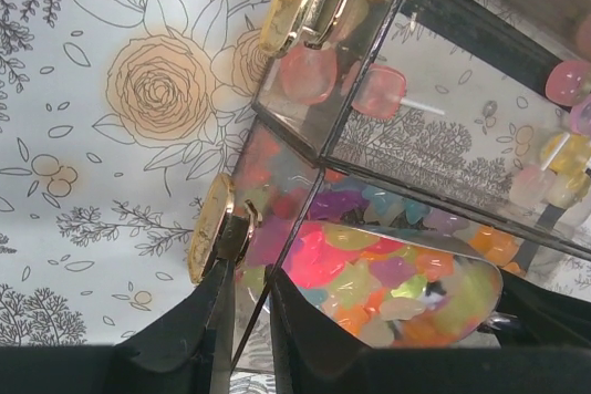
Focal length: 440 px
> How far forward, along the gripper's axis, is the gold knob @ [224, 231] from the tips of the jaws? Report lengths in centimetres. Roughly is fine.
1
